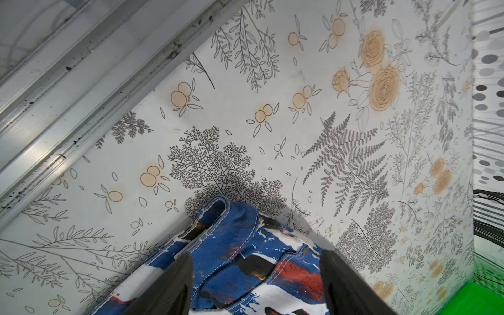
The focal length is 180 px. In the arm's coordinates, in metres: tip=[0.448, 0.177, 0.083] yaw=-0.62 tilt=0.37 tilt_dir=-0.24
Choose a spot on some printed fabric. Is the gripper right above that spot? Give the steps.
Printed fabric: pixel (256, 271)
Where the gripper would land: (231, 202)
Error right in the picture ≈ 0.024 m
Error up in the picture ≈ -0.089 m
Picture right, in the arm's axes = (cos(yaw), sin(yaw)) = (cos(-0.62), sin(-0.62)) = (0.814, -0.581)
Picture up, in the arm's axes = (-sin(yaw), cos(yaw)) = (0.581, 0.814)
Move = error right × picture right + error up × picture up = 0.024 × (0.814, -0.581) + (-0.089) × (0.581, 0.814) = (-0.032, -0.086) m
New position = tip + move = (0.448, 0.177) + (-0.032, -0.086) = (0.416, 0.091) m
Distance to move = √((-0.032)² + (-0.086)²) = 0.092 m
Lined up (within 0.02 m)? 0.092 ≥ 0.02, so no
